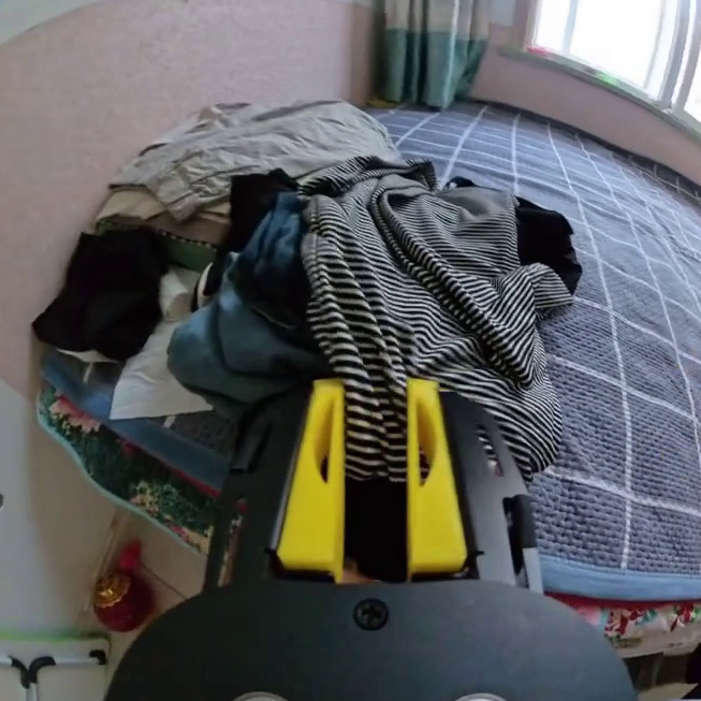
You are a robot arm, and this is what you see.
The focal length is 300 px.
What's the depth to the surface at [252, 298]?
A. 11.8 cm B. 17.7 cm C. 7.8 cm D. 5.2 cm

B

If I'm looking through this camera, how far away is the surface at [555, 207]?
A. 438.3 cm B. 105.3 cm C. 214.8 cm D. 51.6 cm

D

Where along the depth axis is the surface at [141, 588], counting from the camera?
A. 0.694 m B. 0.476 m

B

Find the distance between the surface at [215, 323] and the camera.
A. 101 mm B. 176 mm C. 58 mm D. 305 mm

B

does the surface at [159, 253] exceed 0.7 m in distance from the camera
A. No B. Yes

A

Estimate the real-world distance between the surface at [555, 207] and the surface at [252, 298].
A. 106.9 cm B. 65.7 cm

B

